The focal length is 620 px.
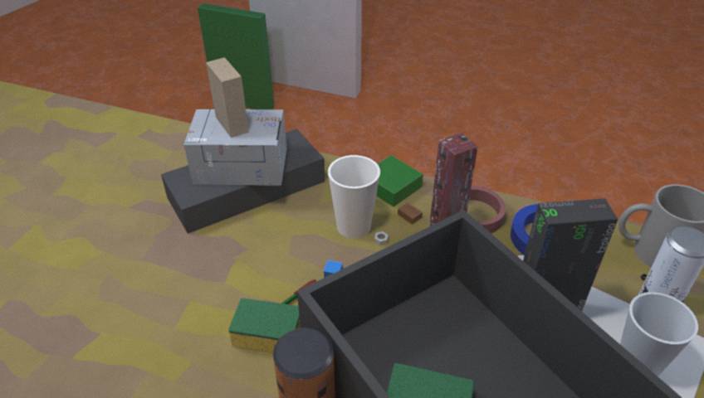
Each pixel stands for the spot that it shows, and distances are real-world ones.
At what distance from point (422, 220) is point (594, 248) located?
0.308 metres

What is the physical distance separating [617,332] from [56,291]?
0.787 meters

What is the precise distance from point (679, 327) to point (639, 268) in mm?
176

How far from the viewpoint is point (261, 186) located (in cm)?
100.2

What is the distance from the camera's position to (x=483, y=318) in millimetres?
851

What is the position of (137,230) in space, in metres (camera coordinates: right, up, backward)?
(-0.341, -0.050, -0.986)

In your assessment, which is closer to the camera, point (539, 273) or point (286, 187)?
point (539, 273)

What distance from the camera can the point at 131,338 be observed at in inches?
32.71

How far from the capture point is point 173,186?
0.983m

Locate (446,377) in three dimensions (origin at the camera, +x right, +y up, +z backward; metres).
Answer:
(0.115, -0.218, -0.754)

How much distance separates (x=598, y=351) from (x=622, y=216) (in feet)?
0.941

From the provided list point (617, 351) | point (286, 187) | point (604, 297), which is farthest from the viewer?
point (286, 187)

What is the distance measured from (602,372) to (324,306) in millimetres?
333

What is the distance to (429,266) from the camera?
858 mm

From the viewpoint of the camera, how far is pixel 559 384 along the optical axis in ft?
2.544

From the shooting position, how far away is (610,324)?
84.7 centimetres

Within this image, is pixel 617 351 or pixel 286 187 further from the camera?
pixel 286 187

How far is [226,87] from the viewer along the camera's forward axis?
88.7cm

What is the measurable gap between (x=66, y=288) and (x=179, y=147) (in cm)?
35.3

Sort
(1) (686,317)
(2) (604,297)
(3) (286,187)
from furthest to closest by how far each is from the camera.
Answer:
(3) (286,187) → (2) (604,297) → (1) (686,317)

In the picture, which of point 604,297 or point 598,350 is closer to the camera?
point 598,350

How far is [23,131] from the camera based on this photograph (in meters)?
1.187

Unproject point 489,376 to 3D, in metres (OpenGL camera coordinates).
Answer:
(0.174, -0.225, -0.784)
